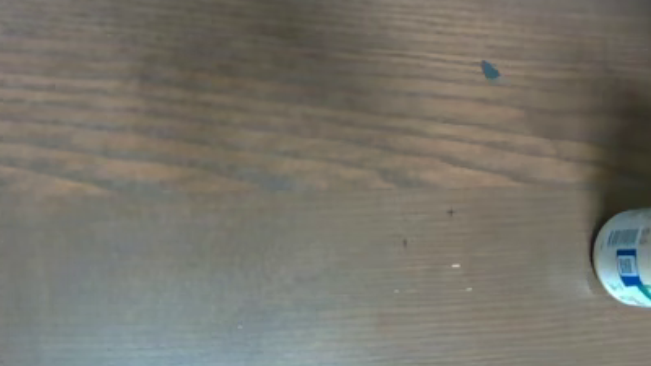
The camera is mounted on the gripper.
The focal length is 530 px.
i need the depth for the spot at (396,83) 35.8 centimetres
The spot at (178,210) further away than the spot at (500,26)? (Y/N) N
Measure the straight-line distance from the spot at (122,85) to the spot at (321,31). 13.0 centimetres
What's the range from the camera to the spot at (300,233)? 32.9 centimetres
Estimate depth: the spot at (122,85). 32.1 centimetres
